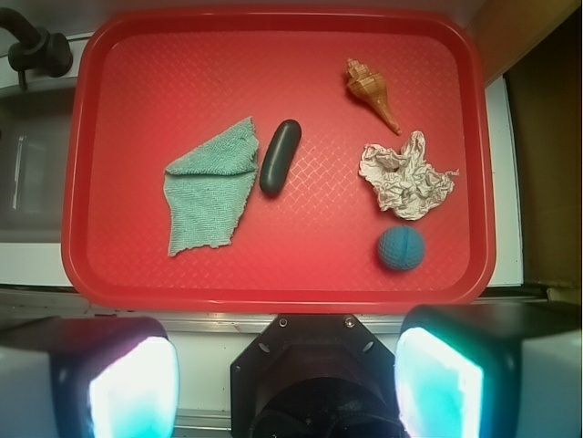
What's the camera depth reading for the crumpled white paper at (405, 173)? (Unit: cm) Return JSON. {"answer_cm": 25.5}
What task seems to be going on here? Picking up objects from a tray
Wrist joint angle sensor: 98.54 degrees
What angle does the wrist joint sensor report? 98.54 degrees
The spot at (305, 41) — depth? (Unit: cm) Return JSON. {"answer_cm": 28.4}
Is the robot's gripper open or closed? The gripper is open, with its two fingers wide apart.
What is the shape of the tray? Rectangle with rounded corners
